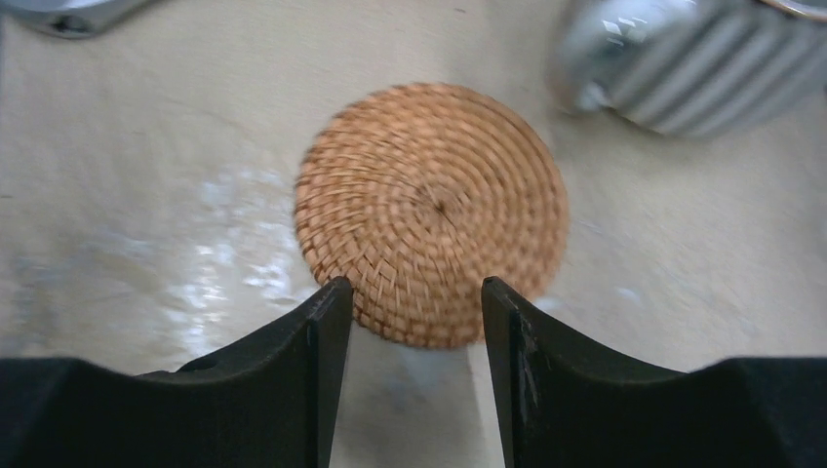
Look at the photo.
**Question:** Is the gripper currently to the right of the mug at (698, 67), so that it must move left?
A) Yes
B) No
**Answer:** B

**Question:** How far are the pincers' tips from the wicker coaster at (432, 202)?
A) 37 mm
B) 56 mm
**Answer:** A

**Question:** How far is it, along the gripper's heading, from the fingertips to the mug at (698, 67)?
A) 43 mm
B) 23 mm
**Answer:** A

